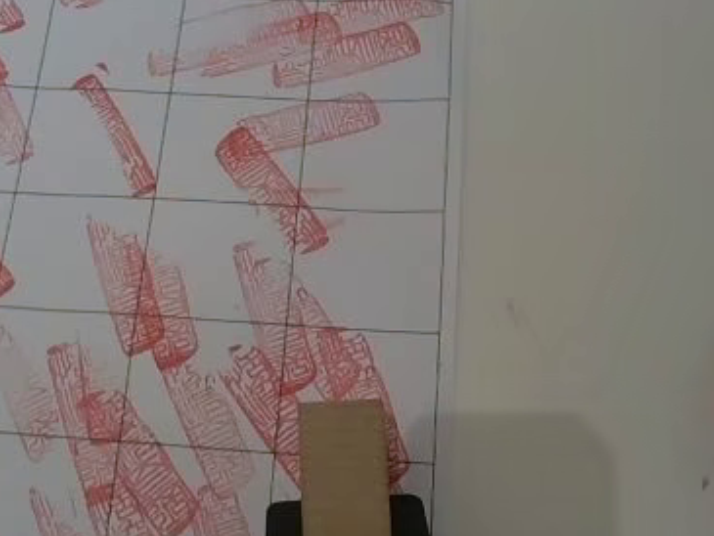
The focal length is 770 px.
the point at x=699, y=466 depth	179 millimeters
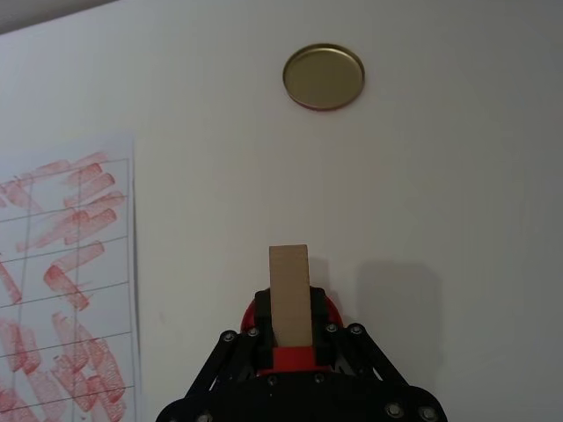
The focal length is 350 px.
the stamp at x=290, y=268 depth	160 millimeters
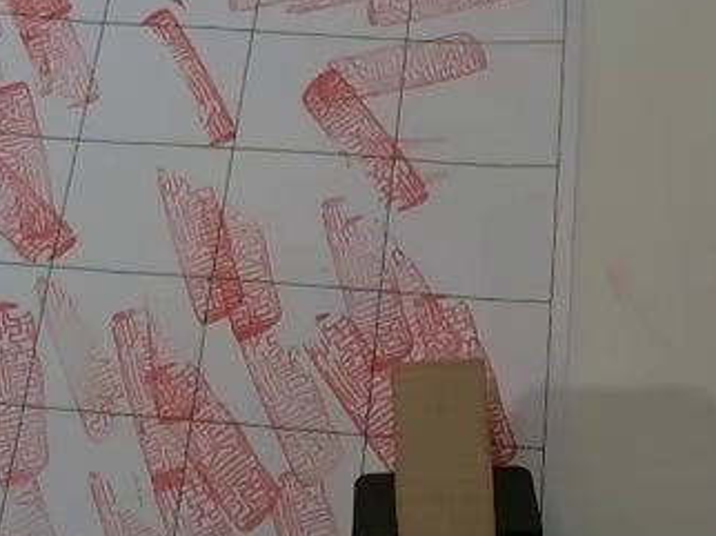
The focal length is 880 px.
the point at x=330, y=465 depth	187 millimeters
